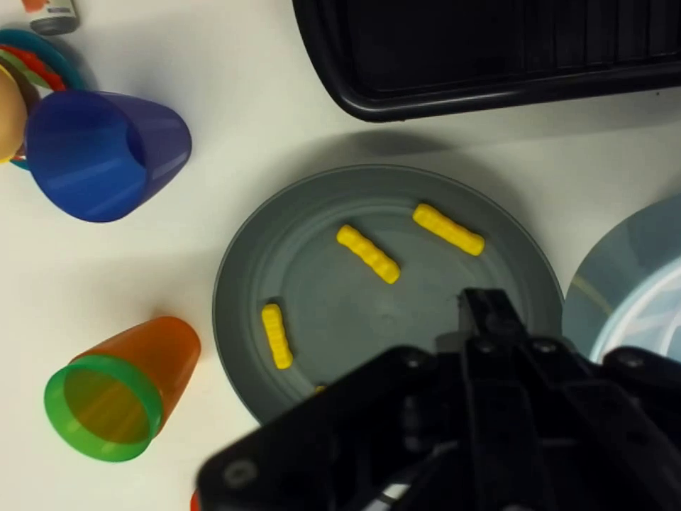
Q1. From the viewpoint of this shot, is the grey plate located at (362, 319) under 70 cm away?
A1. Yes.

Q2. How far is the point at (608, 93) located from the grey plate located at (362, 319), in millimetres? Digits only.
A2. 226

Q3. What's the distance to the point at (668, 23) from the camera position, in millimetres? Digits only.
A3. 286

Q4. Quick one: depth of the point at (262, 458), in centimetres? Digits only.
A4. 9.1

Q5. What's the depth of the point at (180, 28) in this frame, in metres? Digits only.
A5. 0.361

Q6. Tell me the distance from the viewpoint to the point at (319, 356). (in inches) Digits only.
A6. 16.4

